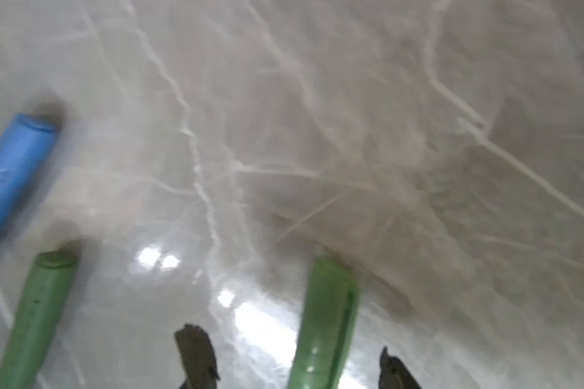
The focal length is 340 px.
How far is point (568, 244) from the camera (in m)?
0.10
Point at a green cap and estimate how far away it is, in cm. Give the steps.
Pixel: (328, 298)
Edges: (296, 344), (348, 355)
Span in pixels = √((348 − 296)² + (355 − 344)²) = 53 px
True span ≈ 1.8 cm
Depth = focal length × true span ÷ span in pixels = 340 × 1.8 ÷ 53 = 11.5 cm
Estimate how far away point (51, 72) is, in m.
0.12
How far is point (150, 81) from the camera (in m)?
0.11
